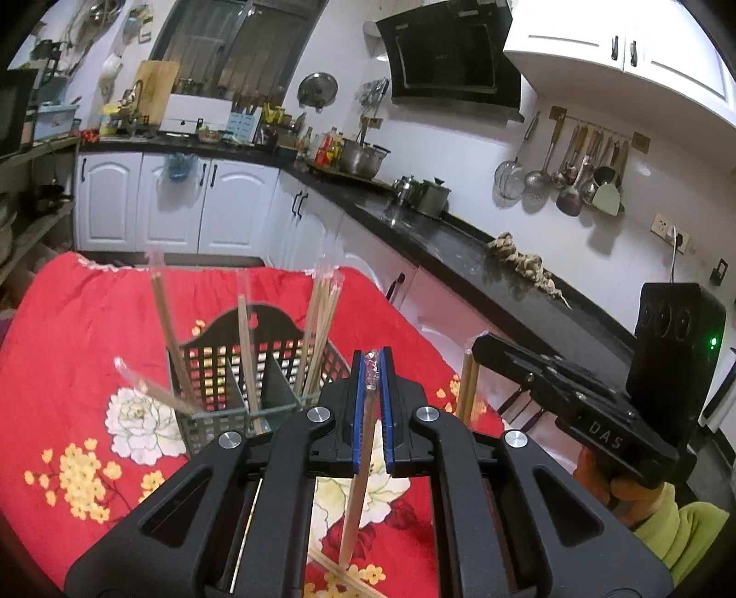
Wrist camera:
The spot at [293, 75] is how far from the camera (millimeters)? Roughly is fine.
roughly 1588 millimetres
Looking at this photo, would you say the spot at [163, 453] is nearer to the camera than the spot at [209, 98]? Reply YES or NO.
YES
From where the camera sits, does the spot at [558, 265] lie nearer than the spot at [429, 515]? Reply YES or NO.
NO
Estimate the distance between the camera and the spot at [564, 355]. Use millimeters. Roughly is fine.
roughly 373 millimetres
Say the depth of the spot at [507, 126]. Use millimeters. Roughly is fine.
roughly 966 millimetres
The spot at [293, 75] and the spot at [558, 265]: distance (millimeters)? Roughly is fine.
roughly 2079 millimetres
